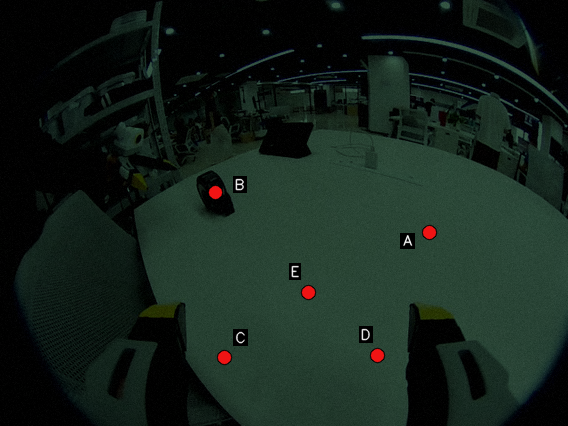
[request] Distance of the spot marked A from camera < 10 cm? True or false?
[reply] false
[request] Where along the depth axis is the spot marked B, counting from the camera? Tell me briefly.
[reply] 36.7 cm.
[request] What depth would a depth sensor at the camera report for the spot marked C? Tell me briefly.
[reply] 15.4 cm, roughly.
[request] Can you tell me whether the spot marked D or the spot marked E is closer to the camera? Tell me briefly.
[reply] Should be the spot marked D.
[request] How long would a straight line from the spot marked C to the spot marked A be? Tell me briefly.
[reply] Somewhere around 36.3 cm.
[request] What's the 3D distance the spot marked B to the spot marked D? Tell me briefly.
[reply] roughly 38.7 cm
